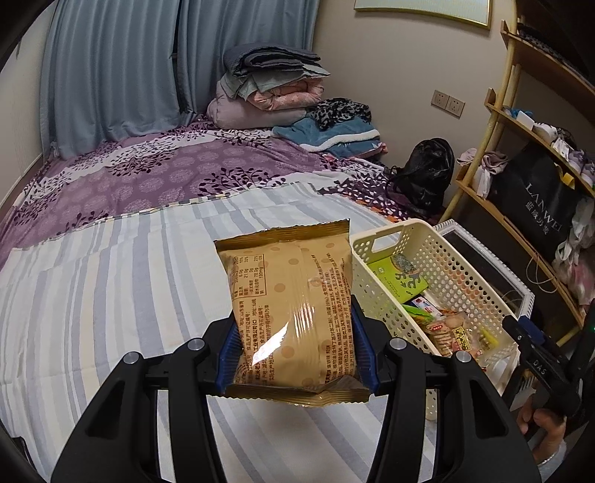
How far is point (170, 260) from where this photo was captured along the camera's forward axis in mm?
362

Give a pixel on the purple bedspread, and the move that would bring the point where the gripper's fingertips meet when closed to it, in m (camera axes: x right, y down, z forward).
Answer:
(156, 174), offset (-0.523, -0.297, 0.592)

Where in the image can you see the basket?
(376,268)

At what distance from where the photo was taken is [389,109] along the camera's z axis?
3.398 ft

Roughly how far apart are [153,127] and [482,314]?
1.60 meters

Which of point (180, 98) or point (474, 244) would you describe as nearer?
point (474, 244)

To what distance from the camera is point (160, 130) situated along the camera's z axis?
106.2 cm

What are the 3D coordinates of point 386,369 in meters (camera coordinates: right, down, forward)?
(0.031, 0.042, 0.064)

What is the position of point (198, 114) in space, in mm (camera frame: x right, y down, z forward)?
(-621, -837, 1213)

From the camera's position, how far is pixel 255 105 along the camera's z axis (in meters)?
1.08

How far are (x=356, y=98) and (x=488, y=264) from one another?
119.5 cm

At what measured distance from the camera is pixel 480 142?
68.5 cm

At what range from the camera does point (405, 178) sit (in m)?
0.88

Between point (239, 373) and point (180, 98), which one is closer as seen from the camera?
point (239, 373)

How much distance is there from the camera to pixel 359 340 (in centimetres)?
8.5

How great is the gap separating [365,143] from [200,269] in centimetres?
110.9

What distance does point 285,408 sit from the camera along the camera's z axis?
0.694 ft

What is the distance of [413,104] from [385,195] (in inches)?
22.40

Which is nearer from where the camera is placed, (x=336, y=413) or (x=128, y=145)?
(x=336, y=413)
